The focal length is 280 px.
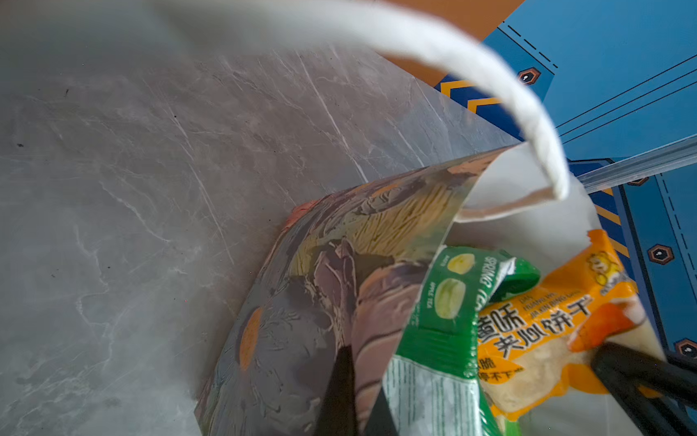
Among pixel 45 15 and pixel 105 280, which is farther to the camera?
pixel 45 15

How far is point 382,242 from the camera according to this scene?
0.333ft

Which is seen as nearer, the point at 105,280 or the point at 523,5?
the point at 105,280

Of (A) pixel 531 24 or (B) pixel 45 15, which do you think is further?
(A) pixel 531 24

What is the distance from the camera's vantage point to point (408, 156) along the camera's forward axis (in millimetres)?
483

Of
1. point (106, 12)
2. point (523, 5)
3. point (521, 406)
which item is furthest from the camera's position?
point (523, 5)

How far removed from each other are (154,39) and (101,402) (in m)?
0.361

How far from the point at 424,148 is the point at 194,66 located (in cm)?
37.7

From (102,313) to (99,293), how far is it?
0.056 ft

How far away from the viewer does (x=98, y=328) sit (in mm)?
254

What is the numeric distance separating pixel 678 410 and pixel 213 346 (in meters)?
0.327

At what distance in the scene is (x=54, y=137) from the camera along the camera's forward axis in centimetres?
27.2

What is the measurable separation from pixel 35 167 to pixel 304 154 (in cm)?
26.2

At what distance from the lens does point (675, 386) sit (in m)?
0.112

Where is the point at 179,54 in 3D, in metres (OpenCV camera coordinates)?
(-0.211, -0.193, 0.345)

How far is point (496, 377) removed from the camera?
14.6 centimetres

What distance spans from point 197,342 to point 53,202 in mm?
178

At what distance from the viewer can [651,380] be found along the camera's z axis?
0.118 meters

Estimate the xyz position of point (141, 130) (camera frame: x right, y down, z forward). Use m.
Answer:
(-0.226, -0.090, 0.306)

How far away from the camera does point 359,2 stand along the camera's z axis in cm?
46.9

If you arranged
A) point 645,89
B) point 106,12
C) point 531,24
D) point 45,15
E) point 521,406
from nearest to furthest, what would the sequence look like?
point 521,406, point 45,15, point 106,12, point 531,24, point 645,89

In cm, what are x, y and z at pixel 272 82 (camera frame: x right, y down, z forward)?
(-10.9, -18.4, 39.5)

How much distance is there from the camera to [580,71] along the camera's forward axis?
52.7 cm
